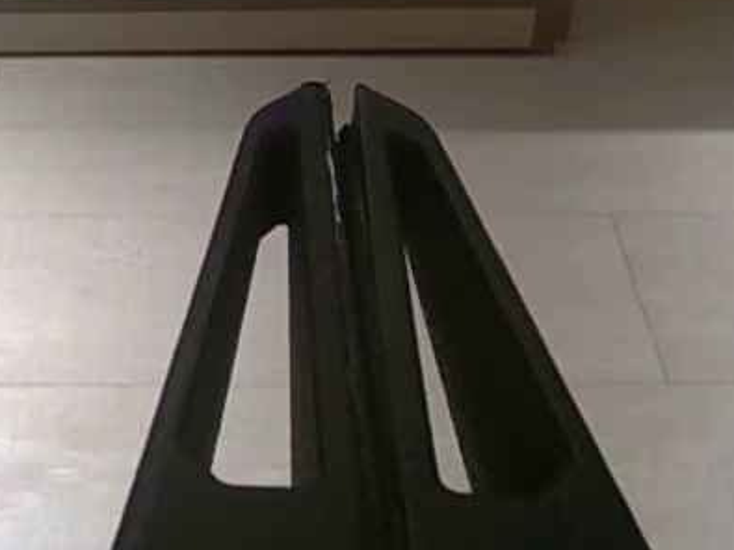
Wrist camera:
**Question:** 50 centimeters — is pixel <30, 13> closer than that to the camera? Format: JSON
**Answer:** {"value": false}

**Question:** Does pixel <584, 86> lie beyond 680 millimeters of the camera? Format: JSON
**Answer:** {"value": true}

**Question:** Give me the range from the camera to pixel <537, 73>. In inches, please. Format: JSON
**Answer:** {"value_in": 50.5}

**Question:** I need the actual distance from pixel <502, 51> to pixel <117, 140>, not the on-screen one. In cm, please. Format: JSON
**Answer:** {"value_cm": 42.5}

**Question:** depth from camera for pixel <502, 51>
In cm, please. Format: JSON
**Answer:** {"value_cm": 130.3}

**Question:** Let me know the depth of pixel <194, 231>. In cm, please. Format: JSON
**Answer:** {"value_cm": 106.8}

